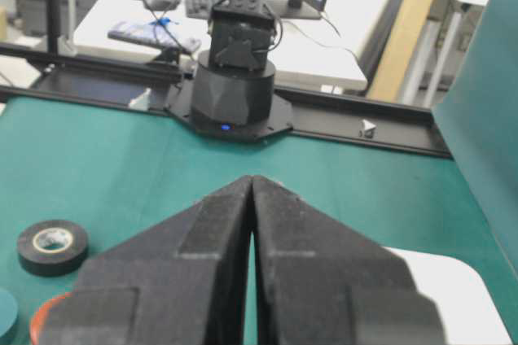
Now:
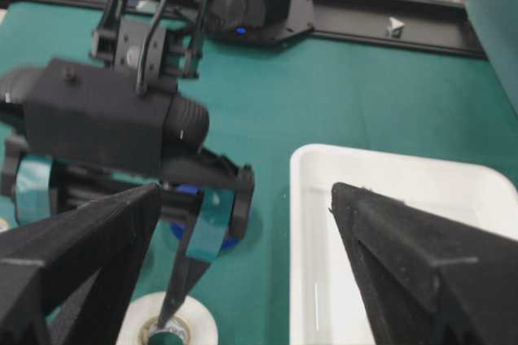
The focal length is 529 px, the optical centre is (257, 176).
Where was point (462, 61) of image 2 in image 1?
[430, 160]
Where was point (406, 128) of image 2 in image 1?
[379, 221]
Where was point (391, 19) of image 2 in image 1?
[364, 122]
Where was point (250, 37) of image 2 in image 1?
[234, 134]
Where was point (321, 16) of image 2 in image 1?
[299, 117]
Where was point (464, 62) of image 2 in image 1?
[432, 161]
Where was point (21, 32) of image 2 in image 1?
[19, 124]
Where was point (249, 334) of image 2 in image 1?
out of view
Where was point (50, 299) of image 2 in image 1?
on the gripper
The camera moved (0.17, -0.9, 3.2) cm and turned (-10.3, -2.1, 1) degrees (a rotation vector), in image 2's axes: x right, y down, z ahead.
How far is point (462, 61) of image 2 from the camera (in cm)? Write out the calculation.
In image 1: (430, 160)
Lens distortion: small
With the camera's turn undone = (430, 160) rotated by (10.3, 2.1, -1) degrees = (455, 59)
Disparity in x = 455 − 462 = -7 px, too small to triangulate
Depth ≈ 76.7 cm
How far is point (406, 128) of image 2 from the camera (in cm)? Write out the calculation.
In image 1: (379, 221)
Lens distortion: small
With the camera's turn undone = (379, 221) rotated by (10.3, 2.1, -1) degrees = (400, 123)
Disparity in x = 400 − 406 = -6 px, too small to triangulate
Depth ≈ 62.2 cm
